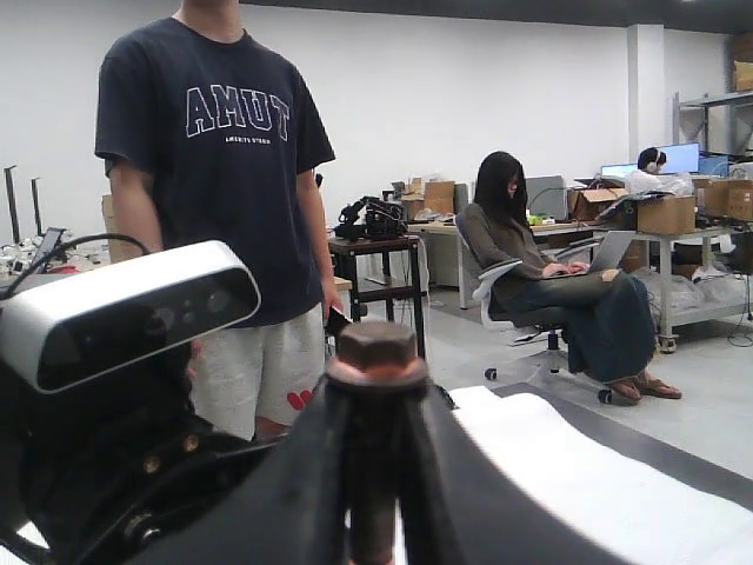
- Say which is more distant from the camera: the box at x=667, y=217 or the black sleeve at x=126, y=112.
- The box
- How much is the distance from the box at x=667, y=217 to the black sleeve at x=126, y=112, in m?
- 3.11 m
